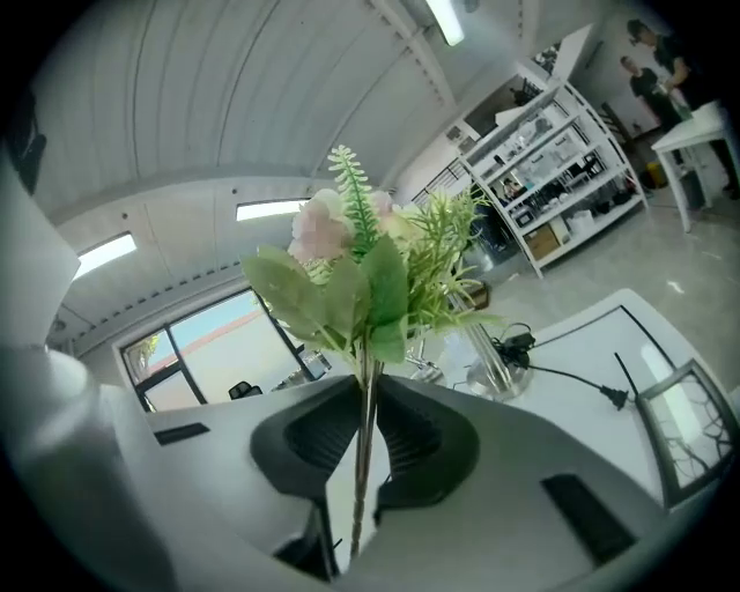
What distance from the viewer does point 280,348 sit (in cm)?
291.6

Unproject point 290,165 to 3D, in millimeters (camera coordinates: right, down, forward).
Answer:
(-972, -1508, 1714)

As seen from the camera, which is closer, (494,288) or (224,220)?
(224,220)

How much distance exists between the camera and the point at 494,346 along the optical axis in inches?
12.48

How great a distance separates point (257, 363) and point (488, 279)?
14.020ft

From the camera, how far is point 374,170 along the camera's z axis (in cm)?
278.2

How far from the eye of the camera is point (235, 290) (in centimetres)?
272.1

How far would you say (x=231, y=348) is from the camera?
2.394m

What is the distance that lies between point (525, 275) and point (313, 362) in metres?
3.909

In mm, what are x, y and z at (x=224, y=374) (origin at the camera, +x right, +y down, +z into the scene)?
(-2341, 1303, 2145)

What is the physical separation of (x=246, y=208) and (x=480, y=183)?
2764 millimetres

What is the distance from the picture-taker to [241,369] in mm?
2346

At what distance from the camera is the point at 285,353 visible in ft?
9.594

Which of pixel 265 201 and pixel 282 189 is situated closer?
pixel 265 201

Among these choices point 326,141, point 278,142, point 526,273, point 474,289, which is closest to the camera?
point 278,142

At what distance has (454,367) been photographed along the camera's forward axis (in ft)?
1.575

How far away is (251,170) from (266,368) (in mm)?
2904

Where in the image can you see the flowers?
(368,267)
